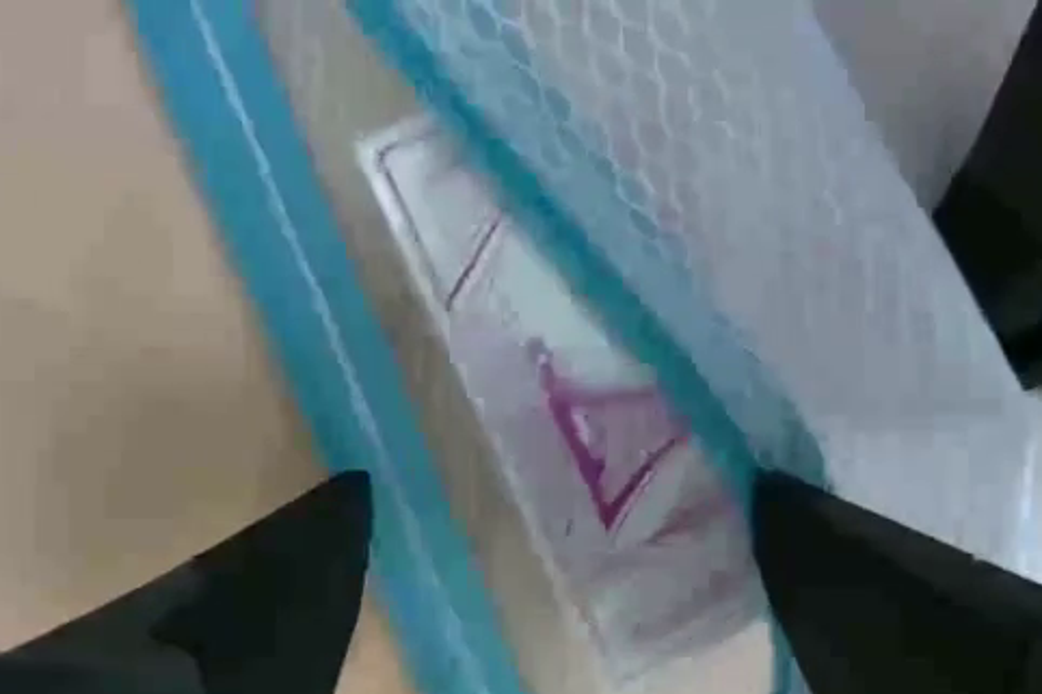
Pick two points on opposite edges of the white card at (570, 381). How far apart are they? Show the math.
Actual size ≈ 9.4 cm
Endpoints: (475, 176), (695, 650)
Apparent size = √((695 − 475)² + (650 − 176)²) = 523 px
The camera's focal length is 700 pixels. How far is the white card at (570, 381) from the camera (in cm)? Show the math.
Depth = focal length × actual size ÷ apparent size = 700 × 9.4 ÷ 523 = 12.6 cm
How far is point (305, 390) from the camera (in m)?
0.12
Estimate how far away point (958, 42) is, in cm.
13.3
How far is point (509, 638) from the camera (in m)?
0.12
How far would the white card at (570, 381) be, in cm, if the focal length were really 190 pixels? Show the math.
Depth = focal length × actual size ÷ apparent size = 190 × 9.4 ÷ 523 = 3.4 cm
